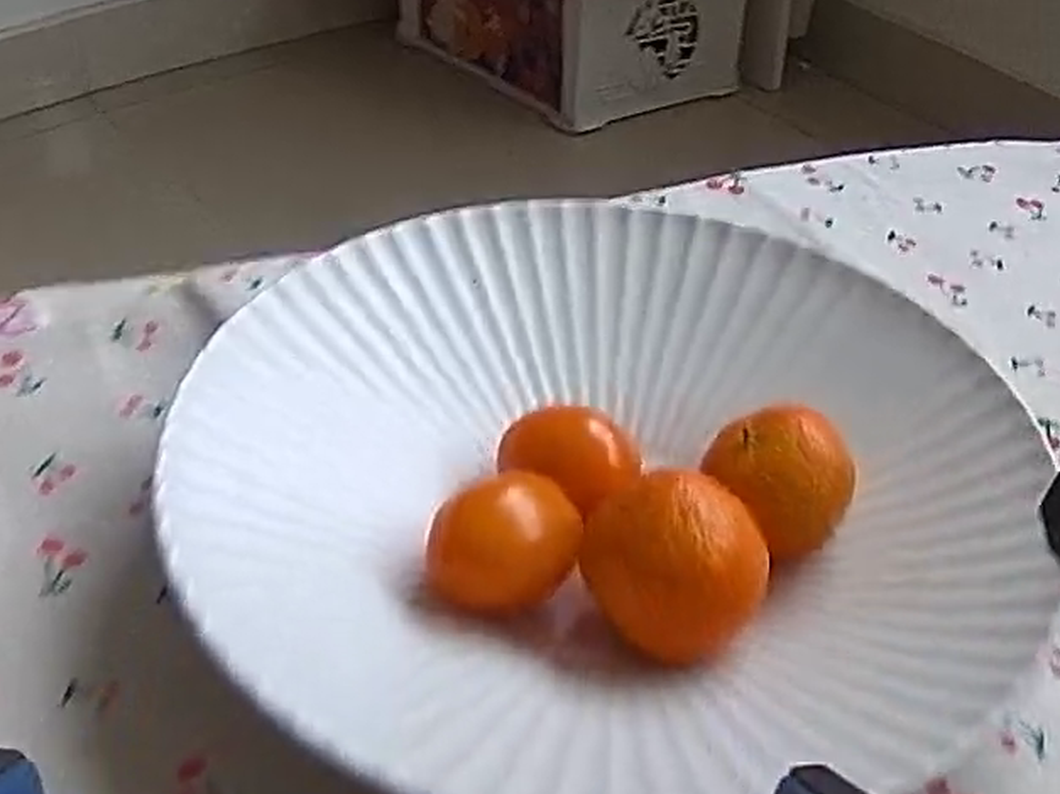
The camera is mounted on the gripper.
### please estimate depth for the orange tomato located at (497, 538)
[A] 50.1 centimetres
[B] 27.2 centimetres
[B] 27.2 centimetres

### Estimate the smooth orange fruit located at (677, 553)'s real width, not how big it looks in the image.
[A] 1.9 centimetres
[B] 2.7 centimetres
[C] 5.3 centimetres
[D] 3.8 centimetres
[D] 3.8 centimetres

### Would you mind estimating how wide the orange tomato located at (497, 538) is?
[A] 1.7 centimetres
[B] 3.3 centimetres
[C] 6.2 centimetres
[B] 3.3 centimetres

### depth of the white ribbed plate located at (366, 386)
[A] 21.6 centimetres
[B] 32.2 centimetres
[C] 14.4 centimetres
[B] 32.2 centimetres

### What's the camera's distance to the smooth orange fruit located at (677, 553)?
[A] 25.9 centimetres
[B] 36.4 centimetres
[A] 25.9 centimetres

